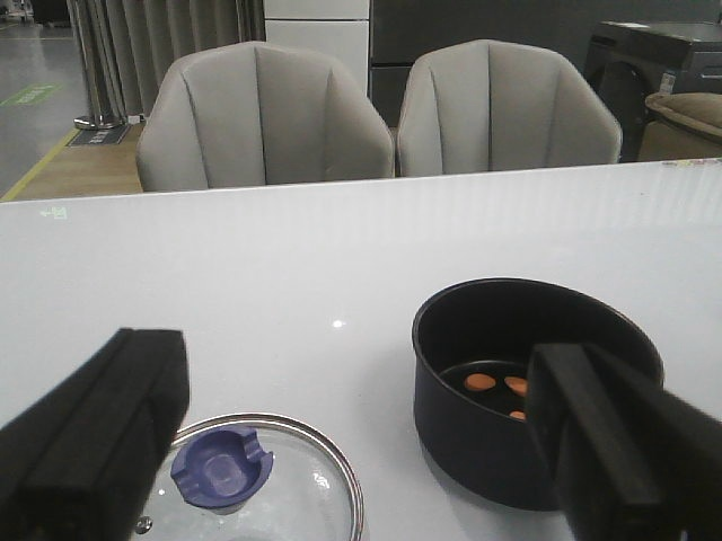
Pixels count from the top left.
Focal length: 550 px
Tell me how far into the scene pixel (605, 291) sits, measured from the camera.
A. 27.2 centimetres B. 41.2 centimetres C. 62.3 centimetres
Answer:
C. 62.3 centimetres
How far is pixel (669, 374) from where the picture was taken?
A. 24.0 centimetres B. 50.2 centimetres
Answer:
B. 50.2 centimetres
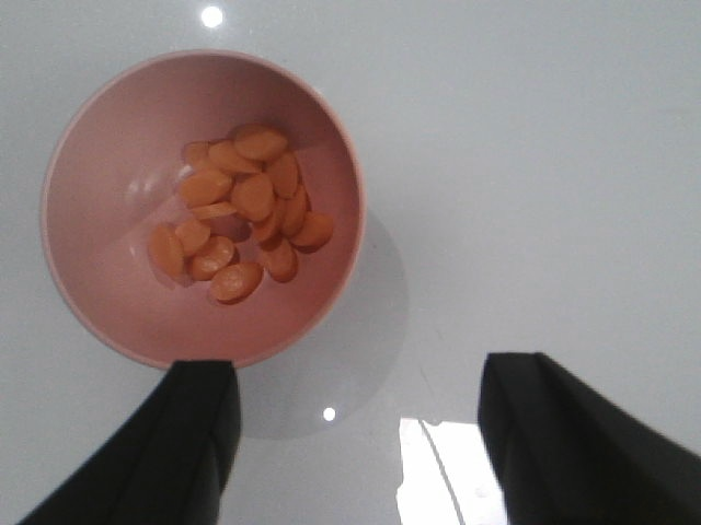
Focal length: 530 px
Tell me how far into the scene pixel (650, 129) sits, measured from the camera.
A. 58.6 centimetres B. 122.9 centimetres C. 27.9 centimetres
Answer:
C. 27.9 centimetres
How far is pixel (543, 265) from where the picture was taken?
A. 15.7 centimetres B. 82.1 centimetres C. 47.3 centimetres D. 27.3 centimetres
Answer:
D. 27.3 centimetres
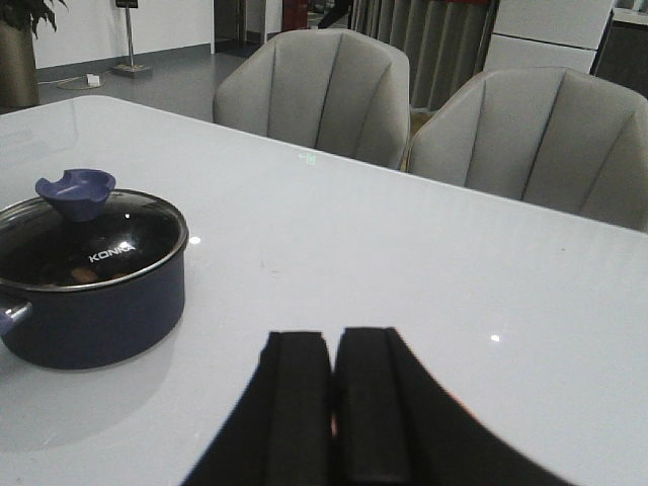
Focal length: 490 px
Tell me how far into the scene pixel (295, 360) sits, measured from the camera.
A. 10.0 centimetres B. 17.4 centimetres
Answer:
A. 10.0 centimetres
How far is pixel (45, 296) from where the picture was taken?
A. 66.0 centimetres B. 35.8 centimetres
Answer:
B. 35.8 centimetres
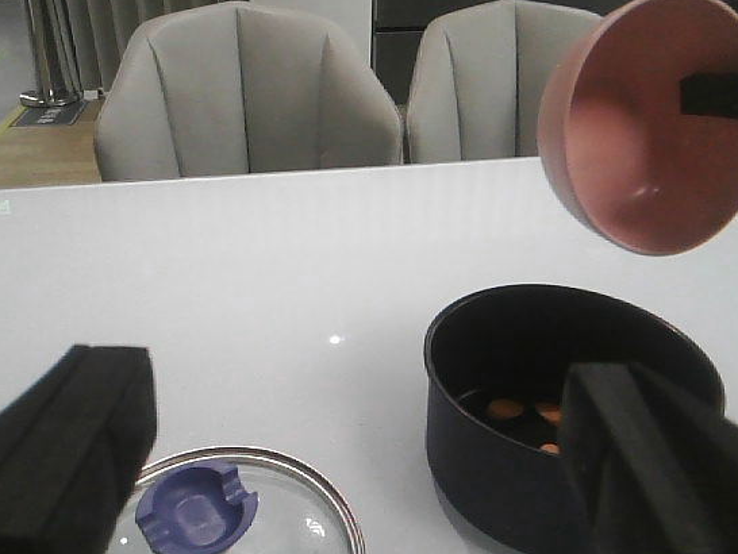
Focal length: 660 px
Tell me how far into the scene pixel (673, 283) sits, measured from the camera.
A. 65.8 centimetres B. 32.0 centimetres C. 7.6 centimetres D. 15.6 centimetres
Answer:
A. 65.8 centimetres
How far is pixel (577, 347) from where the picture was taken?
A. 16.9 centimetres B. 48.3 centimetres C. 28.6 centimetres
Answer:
B. 48.3 centimetres
